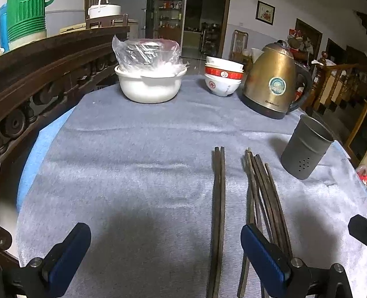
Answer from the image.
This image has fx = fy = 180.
What distance separates the white pot at (150, 86) from the camera? Roughly is fine. ~385 millimeters
Which sits in front relative to the camera, the brass-coloured kettle at (271, 81) or the grey tablecloth at (135, 154)? the grey tablecloth
Is the spot at (217, 126) nearer to the point the photo was taken from than the grey perforated utensil holder at (306, 148)? (Y/N) N
How far from the camera would you say the spot at (112, 37) is? Roughly is fine. ~574 millimeters
i need the depth for the spot at (40, 238)
Roughly is fine. ~141 millimeters
Guess how far the spot at (67, 103) is from the lens. Roughly is fine. ~402 millimeters
how far between the grey tablecloth at (135, 154) and the white pot at (150, 86)
Roughly is fine. ~188 millimeters
